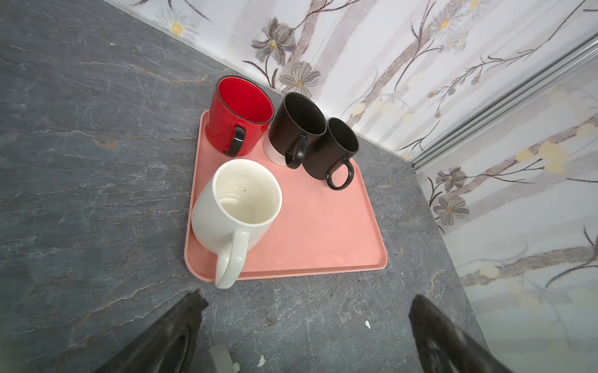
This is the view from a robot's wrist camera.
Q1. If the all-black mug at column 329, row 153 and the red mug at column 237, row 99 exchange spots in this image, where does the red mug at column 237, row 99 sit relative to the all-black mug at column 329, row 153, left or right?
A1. right

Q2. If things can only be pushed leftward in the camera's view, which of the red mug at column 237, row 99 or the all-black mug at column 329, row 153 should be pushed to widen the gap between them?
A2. the red mug

